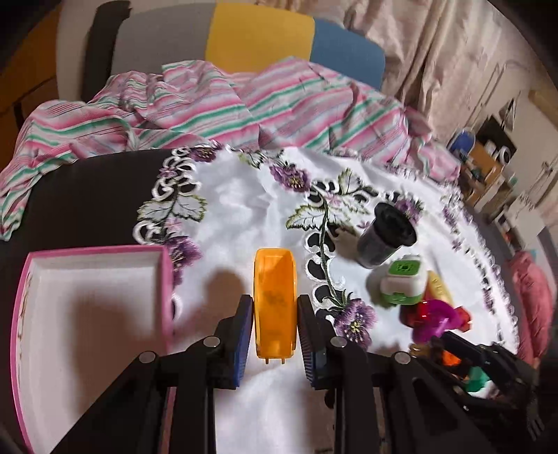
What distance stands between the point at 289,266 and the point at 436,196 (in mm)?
535

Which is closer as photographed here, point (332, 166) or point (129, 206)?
point (129, 206)

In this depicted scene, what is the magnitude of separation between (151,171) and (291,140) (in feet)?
1.198

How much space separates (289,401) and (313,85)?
68.5 cm

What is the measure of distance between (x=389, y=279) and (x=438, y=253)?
0.196 meters

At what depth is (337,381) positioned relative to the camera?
66 mm

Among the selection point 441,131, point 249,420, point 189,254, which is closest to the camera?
point 249,420

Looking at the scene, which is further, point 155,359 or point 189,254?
point 189,254

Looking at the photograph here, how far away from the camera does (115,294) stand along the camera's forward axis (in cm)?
15.0

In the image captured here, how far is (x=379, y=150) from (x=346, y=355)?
0.559 meters

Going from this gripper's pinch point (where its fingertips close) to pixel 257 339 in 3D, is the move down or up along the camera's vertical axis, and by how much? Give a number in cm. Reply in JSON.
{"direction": "down", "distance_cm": 2.2}

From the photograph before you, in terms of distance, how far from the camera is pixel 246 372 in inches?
5.72

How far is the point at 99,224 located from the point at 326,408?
29.8cm

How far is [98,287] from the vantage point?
14.7 centimetres

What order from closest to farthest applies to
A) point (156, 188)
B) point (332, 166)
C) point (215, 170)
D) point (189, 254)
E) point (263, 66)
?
point (189, 254) < point (156, 188) < point (215, 170) < point (332, 166) < point (263, 66)

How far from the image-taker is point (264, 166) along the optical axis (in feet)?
0.951

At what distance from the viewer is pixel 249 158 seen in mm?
299

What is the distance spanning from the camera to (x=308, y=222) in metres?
0.249

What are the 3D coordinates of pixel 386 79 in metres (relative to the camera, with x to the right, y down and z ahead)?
(0.597, -0.875, 0.768)

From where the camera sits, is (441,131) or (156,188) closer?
(156,188)

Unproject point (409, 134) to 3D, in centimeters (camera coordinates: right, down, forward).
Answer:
(41.8, -33.8, 50.6)

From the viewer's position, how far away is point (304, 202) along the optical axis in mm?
267

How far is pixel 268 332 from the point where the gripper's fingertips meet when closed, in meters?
0.021

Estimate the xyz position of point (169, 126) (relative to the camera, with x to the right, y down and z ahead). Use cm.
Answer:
(-22.9, -25.7, 37.8)

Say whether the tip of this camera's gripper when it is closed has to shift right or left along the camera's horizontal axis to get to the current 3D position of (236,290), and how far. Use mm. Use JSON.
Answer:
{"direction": "left", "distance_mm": 33}

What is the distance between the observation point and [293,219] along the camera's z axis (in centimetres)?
24.9

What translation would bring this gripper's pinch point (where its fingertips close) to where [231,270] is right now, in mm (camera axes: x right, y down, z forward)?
(-39, -10, 64)
